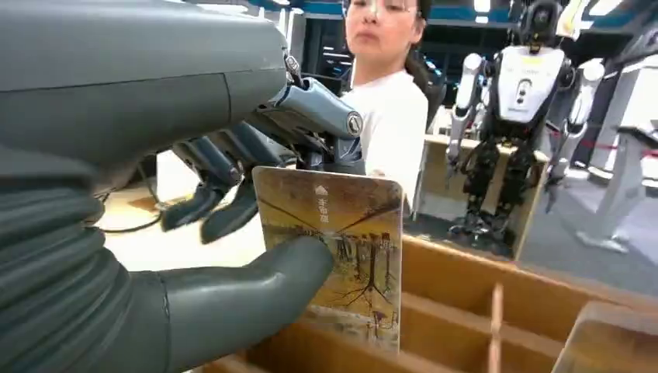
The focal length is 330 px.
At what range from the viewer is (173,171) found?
0.472 m

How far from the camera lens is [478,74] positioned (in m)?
1.675

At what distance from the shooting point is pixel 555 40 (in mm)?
1560
